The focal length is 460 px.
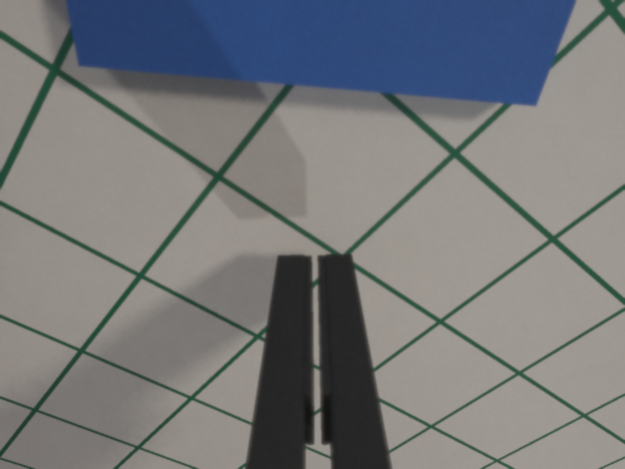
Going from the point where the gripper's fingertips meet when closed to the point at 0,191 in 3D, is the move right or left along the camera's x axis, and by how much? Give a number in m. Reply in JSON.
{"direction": "left", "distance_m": 0.061}

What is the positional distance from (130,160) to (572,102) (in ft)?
0.26

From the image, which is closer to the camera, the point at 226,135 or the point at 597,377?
the point at 226,135

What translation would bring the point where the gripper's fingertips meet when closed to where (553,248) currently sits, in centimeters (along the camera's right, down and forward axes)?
(5.1, -0.6, 0.9)

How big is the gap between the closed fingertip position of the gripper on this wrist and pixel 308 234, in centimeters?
1.1

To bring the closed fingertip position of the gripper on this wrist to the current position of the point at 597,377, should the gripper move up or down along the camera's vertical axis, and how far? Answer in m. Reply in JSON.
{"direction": "down", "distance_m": 0.030}

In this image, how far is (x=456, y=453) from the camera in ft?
0.48

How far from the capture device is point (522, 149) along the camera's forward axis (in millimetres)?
86

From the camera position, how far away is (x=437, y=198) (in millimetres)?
92

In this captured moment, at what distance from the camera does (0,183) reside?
88 millimetres

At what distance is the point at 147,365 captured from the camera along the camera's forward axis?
0.12m

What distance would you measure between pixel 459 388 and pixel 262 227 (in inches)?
2.94

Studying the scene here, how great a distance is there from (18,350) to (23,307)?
0.053 ft

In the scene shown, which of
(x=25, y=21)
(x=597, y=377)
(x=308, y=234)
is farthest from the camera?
(x=597, y=377)

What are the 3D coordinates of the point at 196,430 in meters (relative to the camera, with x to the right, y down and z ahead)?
(-0.034, 0.058, 0.137)

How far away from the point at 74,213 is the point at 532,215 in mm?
93

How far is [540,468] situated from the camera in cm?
15.3

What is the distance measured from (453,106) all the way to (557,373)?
0.278 feet

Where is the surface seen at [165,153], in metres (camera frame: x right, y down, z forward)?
(-0.027, -0.015, 0.085)

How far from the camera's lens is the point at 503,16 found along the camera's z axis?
65 mm

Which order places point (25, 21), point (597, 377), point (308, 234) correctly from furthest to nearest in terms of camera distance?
point (597, 377)
point (308, 234)
point (25, 21)

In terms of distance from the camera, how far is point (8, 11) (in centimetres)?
7.1

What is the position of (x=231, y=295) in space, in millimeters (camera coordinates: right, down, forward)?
(-19, 14, 106)

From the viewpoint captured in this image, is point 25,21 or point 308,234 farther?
point 308,234

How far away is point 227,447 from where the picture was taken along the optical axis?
14.2cm

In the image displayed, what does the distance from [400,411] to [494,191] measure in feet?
0.24
